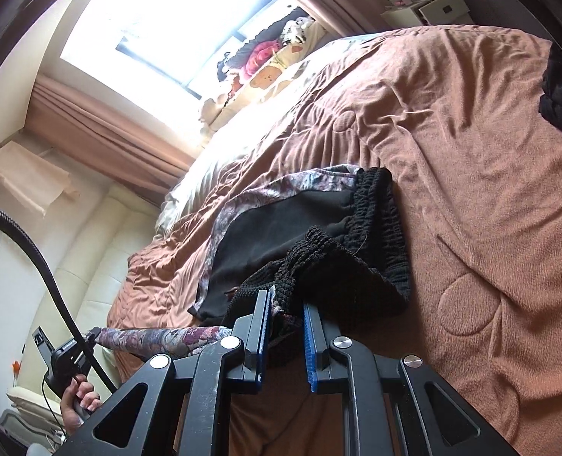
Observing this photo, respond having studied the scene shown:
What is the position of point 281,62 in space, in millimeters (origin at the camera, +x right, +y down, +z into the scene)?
(-5, -1040, 1201)

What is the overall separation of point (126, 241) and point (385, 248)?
64.02 inches

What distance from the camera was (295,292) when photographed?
10.7cm

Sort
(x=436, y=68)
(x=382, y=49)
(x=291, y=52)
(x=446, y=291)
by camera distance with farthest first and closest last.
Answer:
(x=291, y=52), (x=382, y=49), (x=436, y=68), (x=446, y=291)

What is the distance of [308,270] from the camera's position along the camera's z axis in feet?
0.36

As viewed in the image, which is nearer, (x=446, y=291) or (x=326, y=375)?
(x=326, y=375)

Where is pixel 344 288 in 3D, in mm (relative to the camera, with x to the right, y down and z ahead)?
(33, 31, 117)

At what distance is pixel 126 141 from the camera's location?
1.06 meters

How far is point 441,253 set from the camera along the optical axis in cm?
16.9

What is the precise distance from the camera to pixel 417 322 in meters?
0.15

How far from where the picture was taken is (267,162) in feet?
1.90

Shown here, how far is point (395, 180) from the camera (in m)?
0.25

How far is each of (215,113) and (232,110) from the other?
12.2cm

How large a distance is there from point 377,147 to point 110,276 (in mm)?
1465

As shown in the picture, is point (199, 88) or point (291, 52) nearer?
point (291, 52)

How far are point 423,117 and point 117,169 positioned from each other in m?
1.52

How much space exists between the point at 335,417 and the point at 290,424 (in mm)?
61

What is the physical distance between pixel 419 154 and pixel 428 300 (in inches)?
7.02

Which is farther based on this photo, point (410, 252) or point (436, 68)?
point (436, 68)

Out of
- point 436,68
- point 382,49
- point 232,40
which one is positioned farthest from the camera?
point 232,40

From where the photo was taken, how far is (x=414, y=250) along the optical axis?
0.628ft

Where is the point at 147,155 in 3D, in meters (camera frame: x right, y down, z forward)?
(-0.774, -0.426, 1.155)

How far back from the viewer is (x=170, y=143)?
125.2 centimetres
